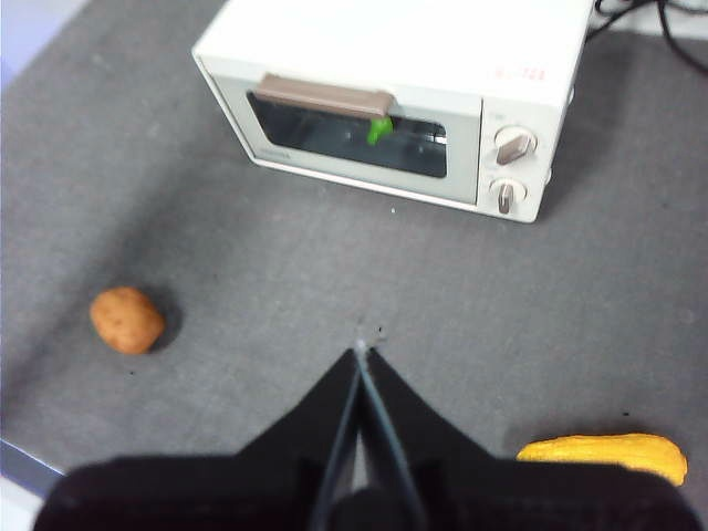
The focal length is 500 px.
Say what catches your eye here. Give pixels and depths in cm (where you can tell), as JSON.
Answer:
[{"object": "yellow corn cob", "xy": [603, 454]}, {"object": "table", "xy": [278, 288], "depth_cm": 59.1}, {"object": "handle", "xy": [323, 96], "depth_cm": 46.1}]

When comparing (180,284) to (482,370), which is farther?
(180,284)

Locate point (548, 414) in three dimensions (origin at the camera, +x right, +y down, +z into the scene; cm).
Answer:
(17.8, 14.5, 48.1)

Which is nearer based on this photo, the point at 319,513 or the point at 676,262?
the point at 319,513

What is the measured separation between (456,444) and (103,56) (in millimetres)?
969

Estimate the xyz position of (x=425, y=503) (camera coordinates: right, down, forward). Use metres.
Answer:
(0.008, 0.032, 0.067)

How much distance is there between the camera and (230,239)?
24.93 inches

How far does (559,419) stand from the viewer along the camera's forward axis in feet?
1.567

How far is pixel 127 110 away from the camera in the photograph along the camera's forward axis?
773 millimetres

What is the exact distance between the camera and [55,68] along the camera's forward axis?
0.853 meters

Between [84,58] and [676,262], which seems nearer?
[676,262]

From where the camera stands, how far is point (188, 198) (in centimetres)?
67.4

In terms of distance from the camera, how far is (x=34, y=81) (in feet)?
2.768

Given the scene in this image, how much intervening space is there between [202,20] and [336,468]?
93.3cm

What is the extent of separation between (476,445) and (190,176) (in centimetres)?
67.7

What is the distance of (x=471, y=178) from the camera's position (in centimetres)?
52.2

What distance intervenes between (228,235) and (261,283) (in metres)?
0.089

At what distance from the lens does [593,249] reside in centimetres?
55.3
